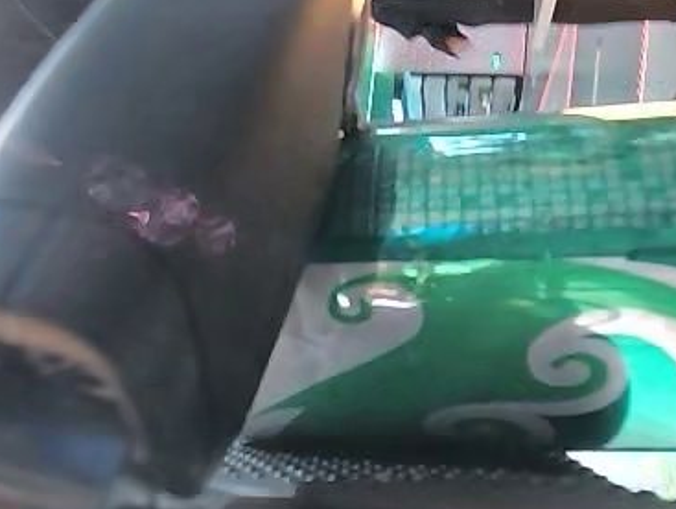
What's the range from the camera to the spot at pixel column 419, row 327, in millimeters? -> 75
What distance separates the spot at pixel column 358, row 259 from the camera, in millimeters? -> 74
The spot at pixel column 538, row 332 from the spot at pixel column 426, row 343, distance, in millimeters? -> 15
Is the spot at pixel column 643, row 401 nearer than 100 millimeters to the camera or not? -> Yep.
Depth reading at the spot at pixel column 341, row 268, in millimeters? -> 74
depth of the spot at pixel column 426, row 343
(Unit: millimeters) -> 76
What's the 3D distance the spot at pixel column 424, row 343 to the spot at pixel column 358, row 259, in millimeters? -> 15
